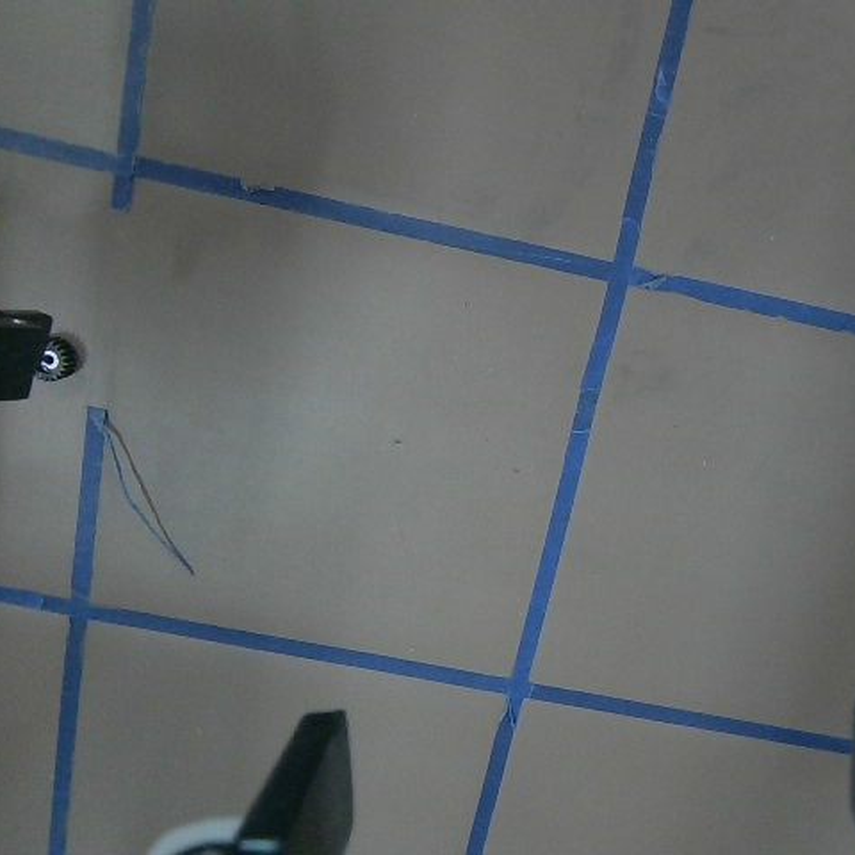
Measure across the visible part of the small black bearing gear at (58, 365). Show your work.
Actual size: about 2.2 cm
Endpoints: (53, 380), (68, 340)
Apparent size = sqrt((68 - 53)^2 + (380 - 340)^2) = 43 px
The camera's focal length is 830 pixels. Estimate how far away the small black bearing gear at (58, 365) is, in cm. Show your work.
Distance = focal length * actual size / apparent size = 830 * 2.2 / 43 = 42.5 cm
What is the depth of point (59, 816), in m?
0.485
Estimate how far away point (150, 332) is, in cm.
41.7
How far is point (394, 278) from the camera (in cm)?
41.5
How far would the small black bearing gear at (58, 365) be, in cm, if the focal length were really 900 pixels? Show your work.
Distance = focal length * actual size / apparent size = 900 * 2.2 / 43 = 46.0 cm
